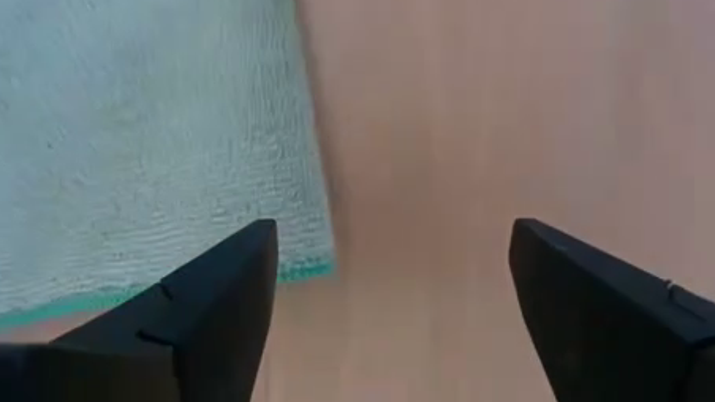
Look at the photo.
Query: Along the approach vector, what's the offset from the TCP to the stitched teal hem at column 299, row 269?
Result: 3.6 centimeters
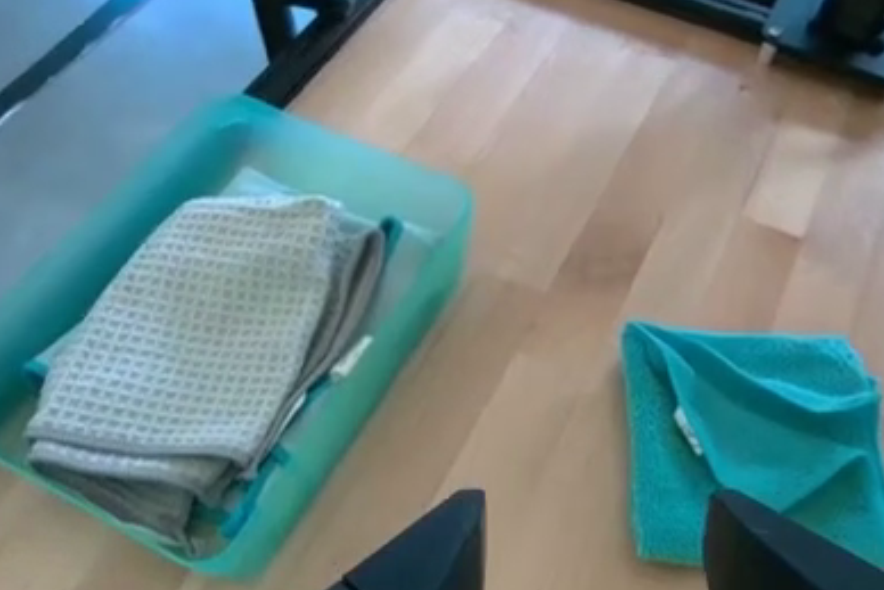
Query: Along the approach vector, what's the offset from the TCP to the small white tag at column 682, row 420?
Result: 28.6 centimeters
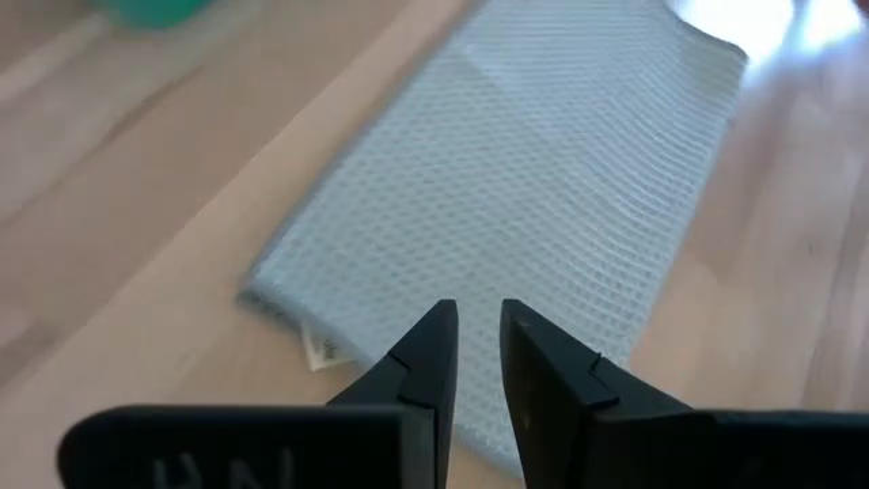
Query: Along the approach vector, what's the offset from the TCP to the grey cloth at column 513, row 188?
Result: 15.8 centimeters
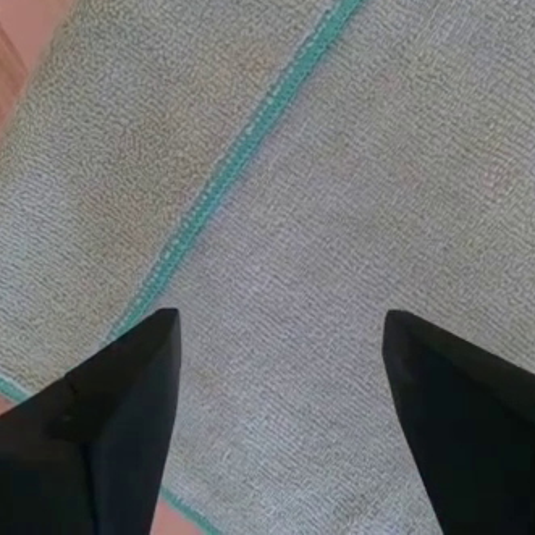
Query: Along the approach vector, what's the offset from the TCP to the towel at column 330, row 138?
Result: 7.5 centimeters
